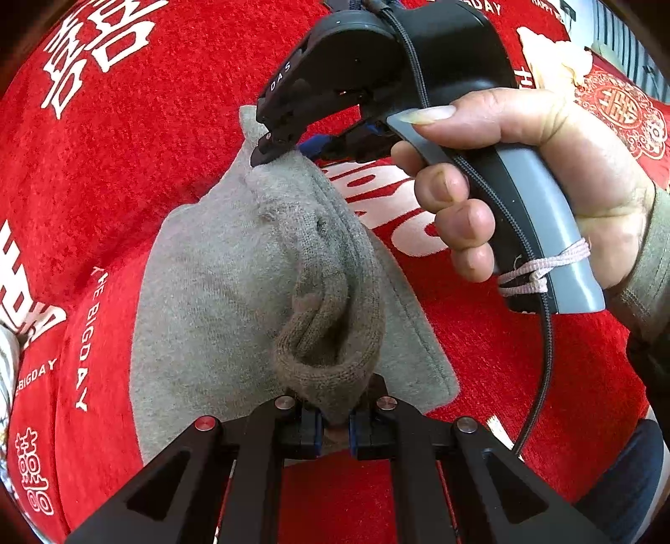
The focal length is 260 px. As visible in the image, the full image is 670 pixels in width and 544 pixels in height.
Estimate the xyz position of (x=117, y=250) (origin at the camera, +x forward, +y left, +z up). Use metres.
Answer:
(0.300, 0.353, 0.056)

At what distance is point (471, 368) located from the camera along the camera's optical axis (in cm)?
15.4

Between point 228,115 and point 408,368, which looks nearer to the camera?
point 408,368

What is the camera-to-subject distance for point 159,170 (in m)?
0.249

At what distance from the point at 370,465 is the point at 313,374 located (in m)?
0.094

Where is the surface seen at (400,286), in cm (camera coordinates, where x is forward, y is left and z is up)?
(17.4, -4.3, 0.0)

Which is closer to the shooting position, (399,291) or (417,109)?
(417,109)

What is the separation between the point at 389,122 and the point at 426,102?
26 millimetres

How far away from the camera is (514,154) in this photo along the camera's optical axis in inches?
2.75

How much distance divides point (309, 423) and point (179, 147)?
333mm

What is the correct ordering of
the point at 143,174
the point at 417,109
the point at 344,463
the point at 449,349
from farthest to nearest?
the point at 143,174 → the point at 449,349 → the point at 344,463 → the point at 417,109

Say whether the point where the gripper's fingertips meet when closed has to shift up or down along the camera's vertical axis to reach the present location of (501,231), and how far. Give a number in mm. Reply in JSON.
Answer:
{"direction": "up", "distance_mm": 55}

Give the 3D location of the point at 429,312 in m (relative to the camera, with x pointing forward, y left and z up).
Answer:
(0.185, -0.069, -0.020)

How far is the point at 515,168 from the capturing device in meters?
0.070

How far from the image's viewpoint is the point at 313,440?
0.229 ft

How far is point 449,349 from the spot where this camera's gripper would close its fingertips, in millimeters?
86

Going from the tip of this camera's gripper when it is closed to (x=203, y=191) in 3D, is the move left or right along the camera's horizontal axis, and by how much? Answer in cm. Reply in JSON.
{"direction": "left", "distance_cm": 18.2}

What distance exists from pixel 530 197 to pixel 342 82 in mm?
96

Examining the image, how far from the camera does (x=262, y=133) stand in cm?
17.4

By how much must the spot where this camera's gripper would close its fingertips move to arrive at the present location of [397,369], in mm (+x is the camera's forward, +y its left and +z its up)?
(16, -36, -15)

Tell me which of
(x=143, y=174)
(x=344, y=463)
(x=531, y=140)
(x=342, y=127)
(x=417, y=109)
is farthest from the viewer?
(x=342, y=127)

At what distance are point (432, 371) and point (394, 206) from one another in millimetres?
195

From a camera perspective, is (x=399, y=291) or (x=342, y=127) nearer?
(x=399, y=291)

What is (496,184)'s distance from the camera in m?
0.076

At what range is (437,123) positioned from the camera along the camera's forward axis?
0.072 metres

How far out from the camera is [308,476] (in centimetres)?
12.6

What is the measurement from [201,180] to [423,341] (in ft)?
1.042
